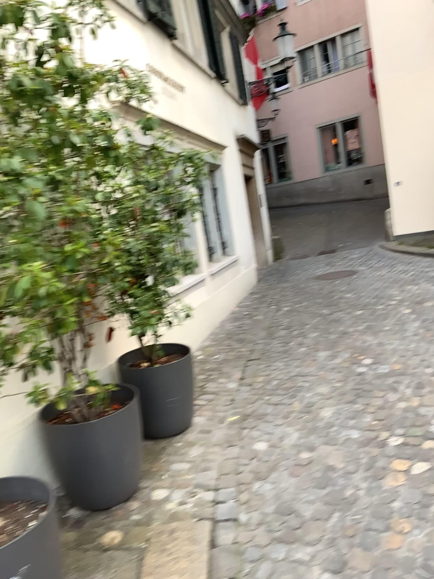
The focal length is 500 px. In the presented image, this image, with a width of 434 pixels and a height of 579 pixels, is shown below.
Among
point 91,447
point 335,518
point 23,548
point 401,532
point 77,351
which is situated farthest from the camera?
point 77,351

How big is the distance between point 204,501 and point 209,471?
0.97 ft

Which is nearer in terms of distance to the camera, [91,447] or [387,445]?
[91,447]

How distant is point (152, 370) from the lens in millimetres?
3276

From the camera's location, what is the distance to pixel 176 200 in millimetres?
2776

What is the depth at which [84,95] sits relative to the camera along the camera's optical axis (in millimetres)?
1915

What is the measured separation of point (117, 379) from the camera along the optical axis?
10.4 ft

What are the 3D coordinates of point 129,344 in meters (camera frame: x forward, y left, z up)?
(3.93, 0.69, -0.43)

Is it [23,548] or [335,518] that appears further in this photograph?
[335,518]

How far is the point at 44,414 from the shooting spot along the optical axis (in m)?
2.57

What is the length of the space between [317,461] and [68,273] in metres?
1.73

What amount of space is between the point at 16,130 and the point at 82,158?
0.31 metres

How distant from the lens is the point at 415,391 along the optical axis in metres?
3.50

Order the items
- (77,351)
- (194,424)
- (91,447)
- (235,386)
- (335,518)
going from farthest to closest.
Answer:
(235,386)
(194,424)
(77,351)
(91,447)
(335,518)

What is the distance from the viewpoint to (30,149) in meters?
1.80

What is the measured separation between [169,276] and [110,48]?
108 inches

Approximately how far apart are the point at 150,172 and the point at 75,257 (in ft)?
2.59

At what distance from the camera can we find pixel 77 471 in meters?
2.60

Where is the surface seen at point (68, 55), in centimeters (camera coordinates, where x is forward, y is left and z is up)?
(185, 55, 86)

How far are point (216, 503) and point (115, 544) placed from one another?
53 centimetres

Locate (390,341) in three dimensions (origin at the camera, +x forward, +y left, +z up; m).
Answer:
(4.60, -1.58, -0.48)

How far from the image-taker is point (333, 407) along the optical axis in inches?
136

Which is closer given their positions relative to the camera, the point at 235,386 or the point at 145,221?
the point at 145,221
